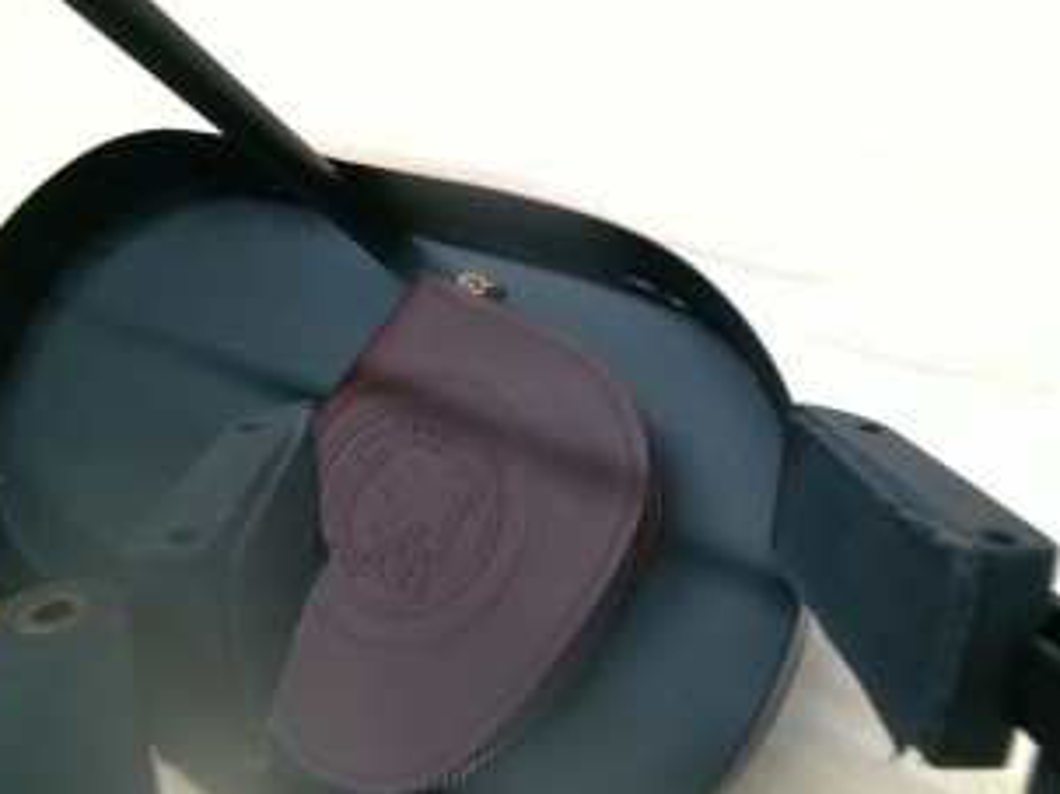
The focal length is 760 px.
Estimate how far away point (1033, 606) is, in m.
0.068
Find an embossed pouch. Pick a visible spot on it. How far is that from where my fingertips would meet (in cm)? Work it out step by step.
Where the fingertips would meet: pixel (541, 467), depth ~ 11.2 cm
Embossed pouch: pixel (477, 515), depth ~ 16.0 cm
Ahead = object depth - fingertip depth = 16.0 - 11.2 = 4.8 cm
Right of the fingertips ~ -0.9 cm
Down from the fingertips ~ 1.4 cm
Distance = sqrt(ahead**2 + right**2 + down**2) = sqrt(4.8**2 + (-0.9)**2 + 1.4**2) = 5.1 cm
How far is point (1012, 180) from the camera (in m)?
0.166
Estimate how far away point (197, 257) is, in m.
0.268
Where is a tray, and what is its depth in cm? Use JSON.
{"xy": [92, 393], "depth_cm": 26.8}
